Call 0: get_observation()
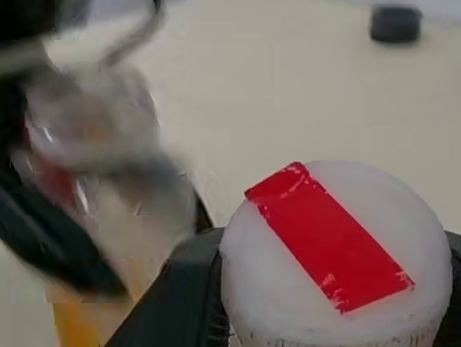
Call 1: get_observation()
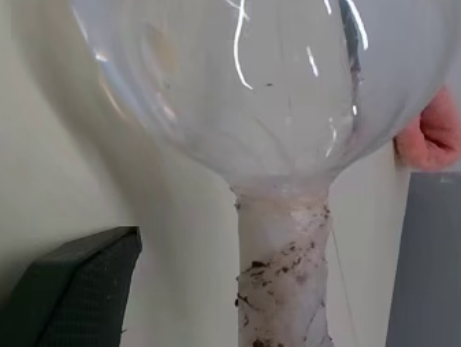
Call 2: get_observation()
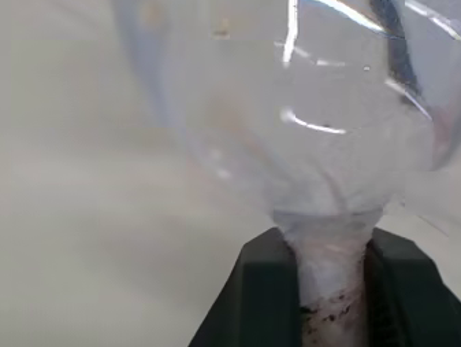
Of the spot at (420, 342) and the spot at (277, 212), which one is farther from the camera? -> The spot at (277, 212)
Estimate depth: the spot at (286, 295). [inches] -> 2.7 inches
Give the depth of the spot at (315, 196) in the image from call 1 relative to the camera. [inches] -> 3.7 inches
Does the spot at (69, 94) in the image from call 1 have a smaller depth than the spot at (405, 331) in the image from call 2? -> No
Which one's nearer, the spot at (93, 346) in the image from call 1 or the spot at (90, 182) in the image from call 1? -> The spot at (93, 346) in the image from call 1
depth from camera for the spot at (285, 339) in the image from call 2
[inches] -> 2.5 inches
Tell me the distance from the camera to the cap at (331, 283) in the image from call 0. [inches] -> 2.9 inches
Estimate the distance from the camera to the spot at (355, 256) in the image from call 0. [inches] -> 3.0 inches
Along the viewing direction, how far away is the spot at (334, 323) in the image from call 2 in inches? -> 3.1 inches
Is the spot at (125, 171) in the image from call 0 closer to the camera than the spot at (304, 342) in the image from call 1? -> No
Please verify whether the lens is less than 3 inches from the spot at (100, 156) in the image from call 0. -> No
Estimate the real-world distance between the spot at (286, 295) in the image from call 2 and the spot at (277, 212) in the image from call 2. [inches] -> 0.9 inches
